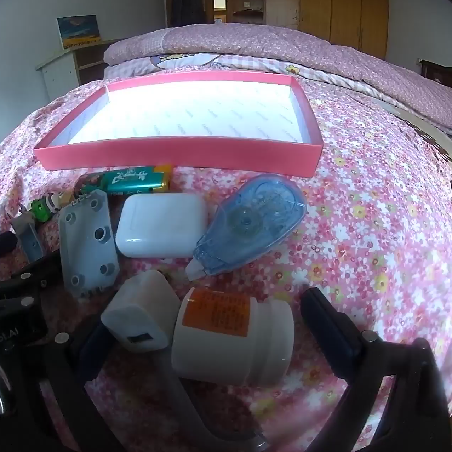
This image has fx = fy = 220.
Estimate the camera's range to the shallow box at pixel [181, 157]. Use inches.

6.3 in

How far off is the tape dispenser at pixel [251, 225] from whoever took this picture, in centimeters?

11.5 cm

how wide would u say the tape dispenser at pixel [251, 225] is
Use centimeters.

3.7 cm

